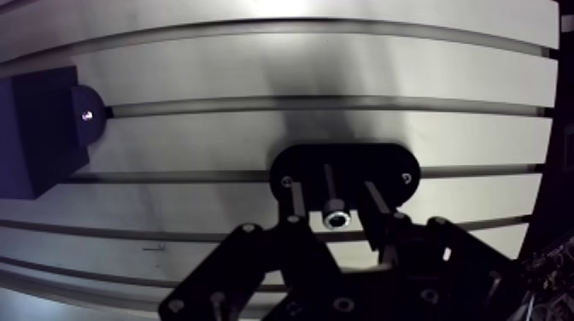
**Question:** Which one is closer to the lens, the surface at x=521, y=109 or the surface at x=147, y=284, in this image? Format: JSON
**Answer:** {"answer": "surface at x=521, y=109"}

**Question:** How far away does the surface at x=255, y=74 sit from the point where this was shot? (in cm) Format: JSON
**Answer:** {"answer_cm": 20.1}

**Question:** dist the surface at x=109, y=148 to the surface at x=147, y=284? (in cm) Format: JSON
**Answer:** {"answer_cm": 12.8}

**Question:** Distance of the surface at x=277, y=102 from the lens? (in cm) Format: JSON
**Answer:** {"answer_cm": 21.3}

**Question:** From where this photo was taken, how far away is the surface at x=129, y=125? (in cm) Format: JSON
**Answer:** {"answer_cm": 21.2}

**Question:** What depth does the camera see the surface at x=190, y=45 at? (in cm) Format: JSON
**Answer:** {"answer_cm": 19.5}

